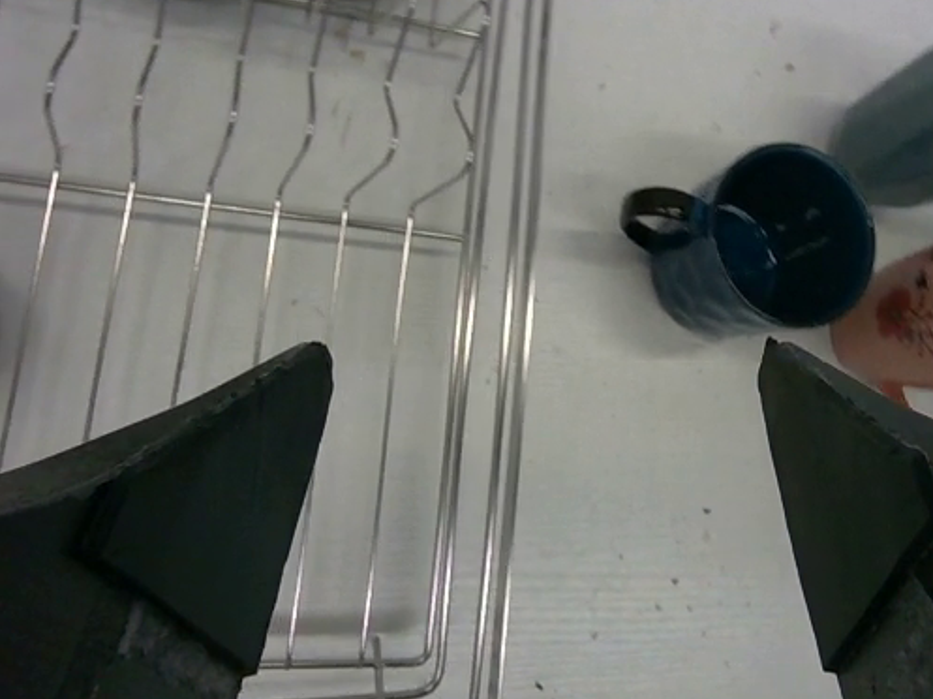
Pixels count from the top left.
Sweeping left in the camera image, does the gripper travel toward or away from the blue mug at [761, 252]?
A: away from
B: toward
A: away from

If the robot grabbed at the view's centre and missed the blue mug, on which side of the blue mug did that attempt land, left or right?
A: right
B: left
B: left

